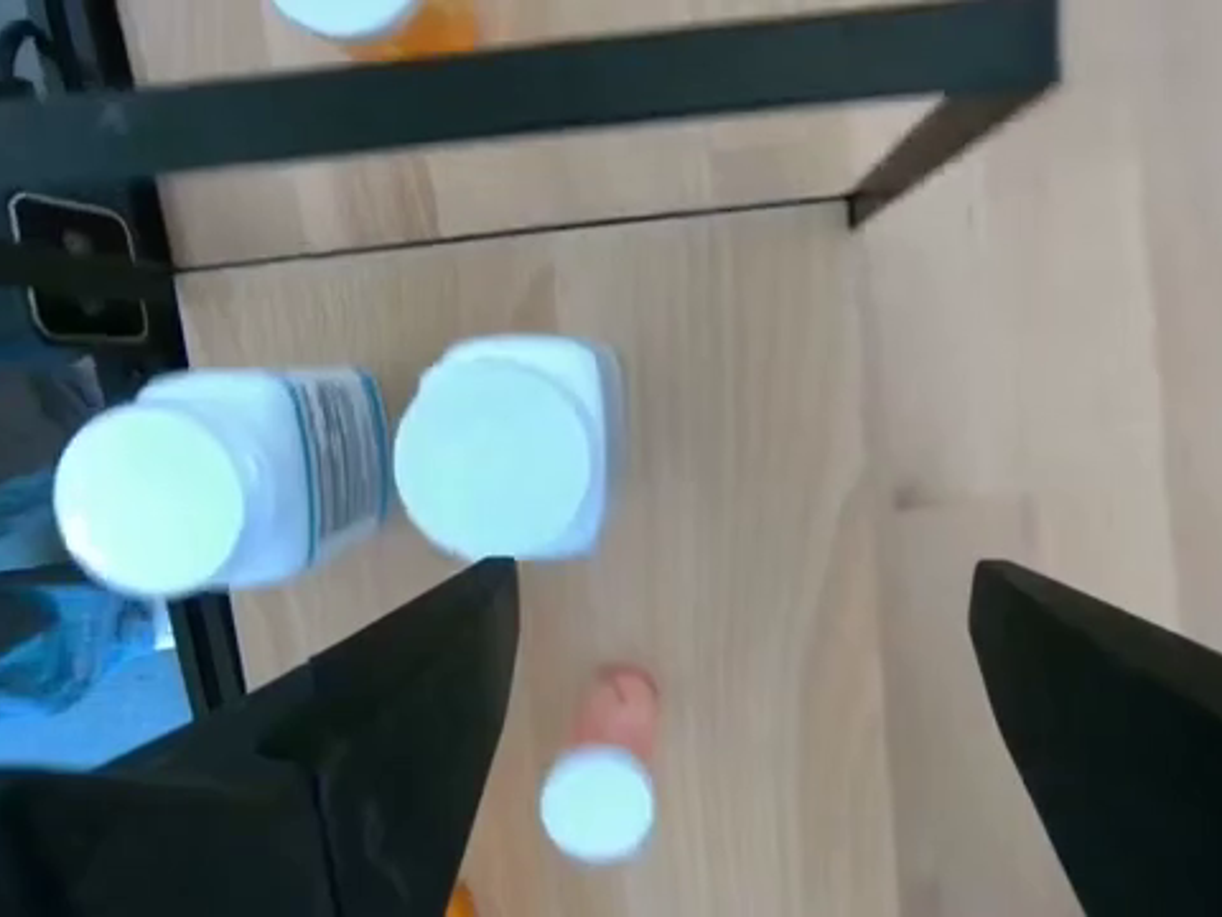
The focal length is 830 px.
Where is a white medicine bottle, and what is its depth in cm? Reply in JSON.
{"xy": [222, 480], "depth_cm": 16.3}
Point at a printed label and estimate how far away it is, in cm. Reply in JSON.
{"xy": [334, 396], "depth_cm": 21.1}
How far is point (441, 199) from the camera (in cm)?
28.1
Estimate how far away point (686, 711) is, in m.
0.255
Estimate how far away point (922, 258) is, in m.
0.278
